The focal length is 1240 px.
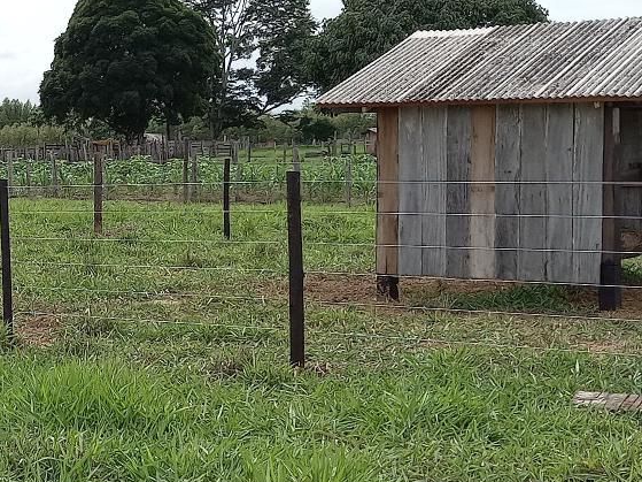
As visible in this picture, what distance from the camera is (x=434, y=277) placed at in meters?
13.6

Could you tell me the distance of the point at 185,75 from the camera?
58.6 m

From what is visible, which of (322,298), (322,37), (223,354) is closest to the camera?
(223,354)

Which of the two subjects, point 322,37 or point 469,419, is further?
point 322,37

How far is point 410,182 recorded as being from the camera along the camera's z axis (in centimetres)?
1240

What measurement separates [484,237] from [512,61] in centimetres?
184

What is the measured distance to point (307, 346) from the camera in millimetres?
9259

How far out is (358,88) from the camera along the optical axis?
1288 cm

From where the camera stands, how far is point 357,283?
13.8m

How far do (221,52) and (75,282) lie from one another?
5466 centimetres

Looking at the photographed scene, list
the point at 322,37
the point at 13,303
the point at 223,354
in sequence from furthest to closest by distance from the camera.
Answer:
1. the point at 322,37
2. the point at 13,303
3. the point at 223,354

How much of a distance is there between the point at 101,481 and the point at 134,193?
87.9ft

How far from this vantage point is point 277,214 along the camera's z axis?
2315cm

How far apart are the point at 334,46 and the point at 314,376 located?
48.6 metres

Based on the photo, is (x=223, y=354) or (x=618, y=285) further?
(x=618, y=285)

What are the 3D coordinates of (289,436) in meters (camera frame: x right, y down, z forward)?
(-0.17, 0.97, 6.32)

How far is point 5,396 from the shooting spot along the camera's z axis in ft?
22.2

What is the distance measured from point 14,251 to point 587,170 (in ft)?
22.6

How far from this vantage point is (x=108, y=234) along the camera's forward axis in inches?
725

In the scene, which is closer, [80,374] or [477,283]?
[80,374]

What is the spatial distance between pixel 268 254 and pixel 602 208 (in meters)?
4.25

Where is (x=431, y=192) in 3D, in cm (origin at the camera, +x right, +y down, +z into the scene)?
(101, -47, 1272)

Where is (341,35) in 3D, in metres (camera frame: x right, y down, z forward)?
(0.72, -8.95, 55.79)
